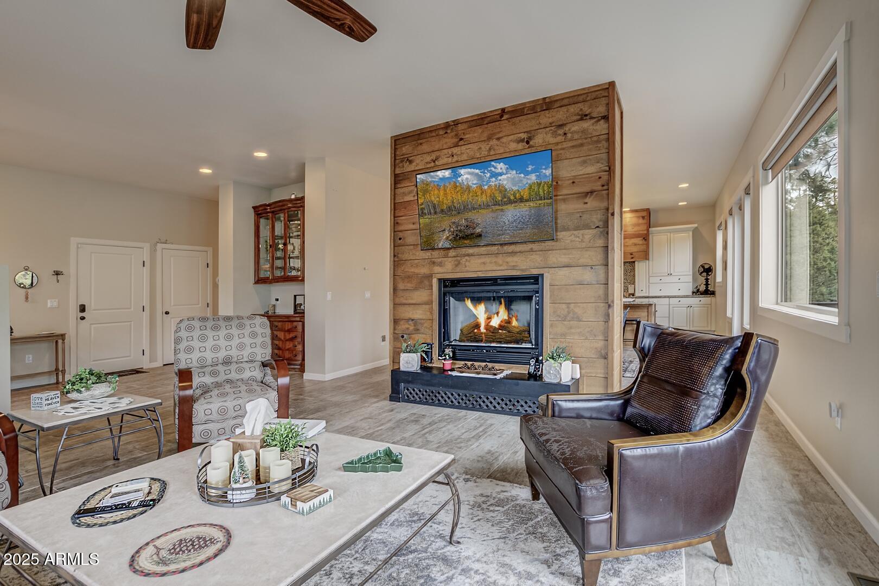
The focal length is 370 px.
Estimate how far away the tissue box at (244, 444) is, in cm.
154.0
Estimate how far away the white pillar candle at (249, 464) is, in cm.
138.5
